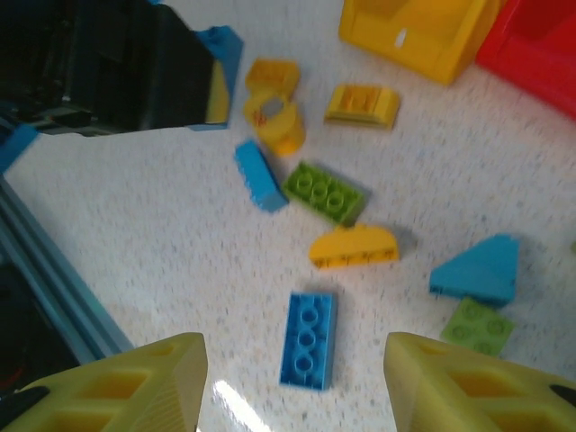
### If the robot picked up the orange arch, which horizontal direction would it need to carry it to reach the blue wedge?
Right.

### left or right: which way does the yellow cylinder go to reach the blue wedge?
Right.

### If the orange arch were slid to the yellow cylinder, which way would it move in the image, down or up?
Up.

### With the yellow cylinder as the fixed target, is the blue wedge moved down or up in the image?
Up.

